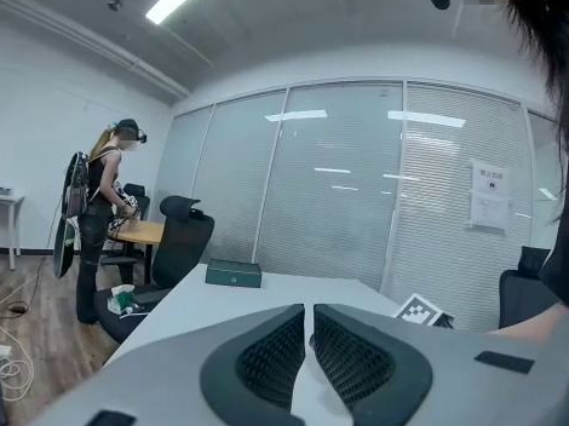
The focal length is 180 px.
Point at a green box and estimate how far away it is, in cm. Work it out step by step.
Location: (233, 271)
Endpoints: (205, 270), (261, 277)
Apparent size = sqrt((261 - 205)^2 + (277 - 270)^2) = 56 px
True size: about 23.6 cm
Depth = focal length * true size / apparent size = 180 * 23.6 / 56 = 75.9 cm
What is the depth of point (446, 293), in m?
1.02
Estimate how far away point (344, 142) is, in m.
1.36
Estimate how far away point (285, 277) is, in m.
0.99
